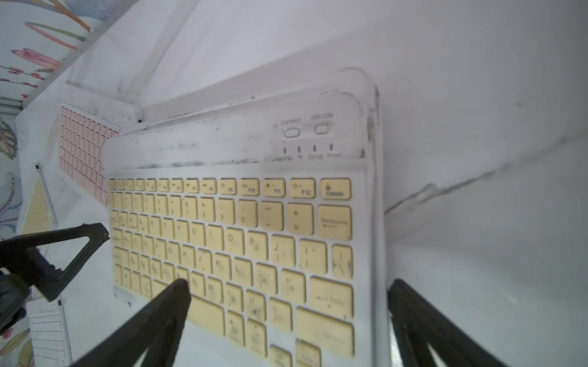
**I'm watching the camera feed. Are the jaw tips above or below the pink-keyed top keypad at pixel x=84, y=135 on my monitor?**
Below.

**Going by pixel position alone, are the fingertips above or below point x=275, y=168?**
Below.

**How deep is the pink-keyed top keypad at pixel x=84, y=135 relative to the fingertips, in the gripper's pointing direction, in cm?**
22.6 cm.

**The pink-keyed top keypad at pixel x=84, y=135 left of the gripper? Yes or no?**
Yes.

